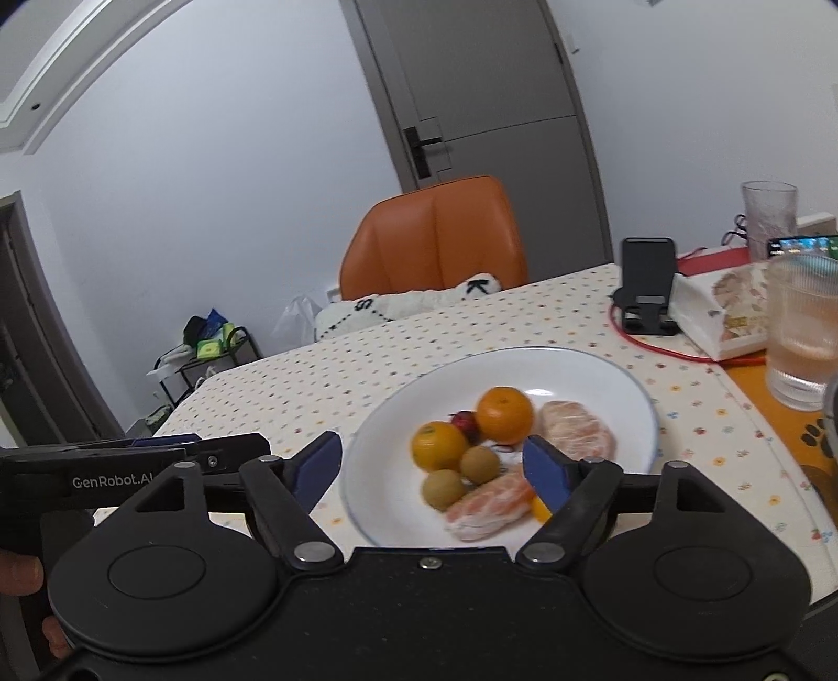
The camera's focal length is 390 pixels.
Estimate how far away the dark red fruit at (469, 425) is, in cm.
28.2
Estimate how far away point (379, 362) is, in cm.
47.8
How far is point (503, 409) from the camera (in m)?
0.261
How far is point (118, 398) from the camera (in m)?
2.200
